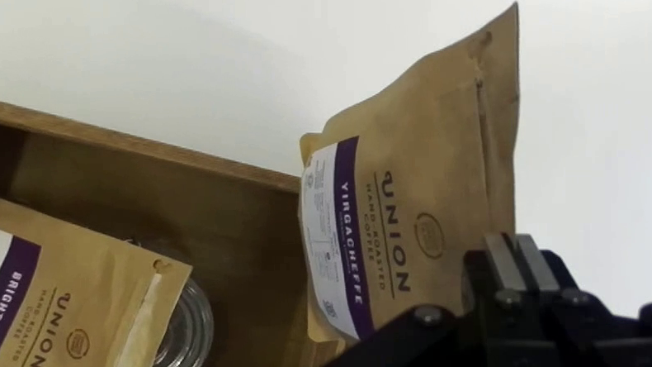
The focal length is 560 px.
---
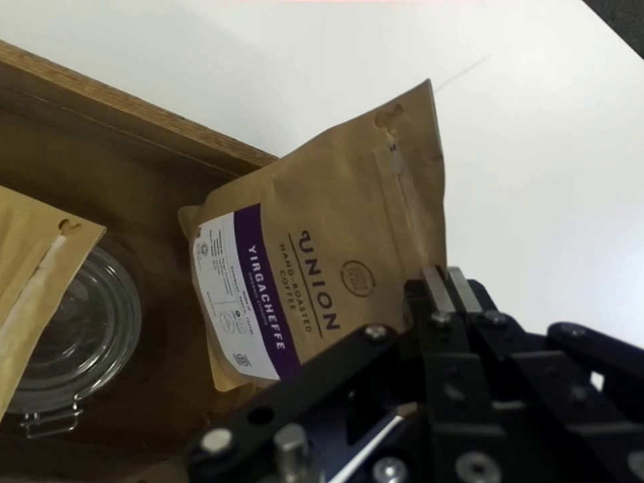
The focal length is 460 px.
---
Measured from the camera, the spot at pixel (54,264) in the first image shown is 37cm away.
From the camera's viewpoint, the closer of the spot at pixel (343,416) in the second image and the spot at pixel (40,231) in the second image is the spot at pixel (343,416) in the second image.
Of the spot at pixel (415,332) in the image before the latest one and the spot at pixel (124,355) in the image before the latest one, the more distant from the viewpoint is the spot at pixel (124,355) in the image before the latest one.
